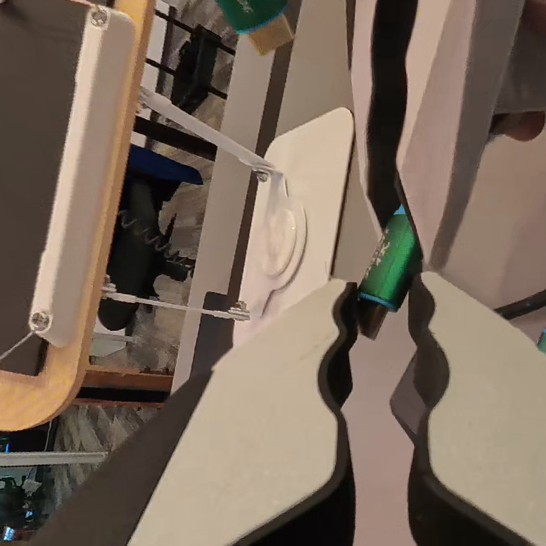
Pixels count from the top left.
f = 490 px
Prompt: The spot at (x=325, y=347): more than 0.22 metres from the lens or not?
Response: no

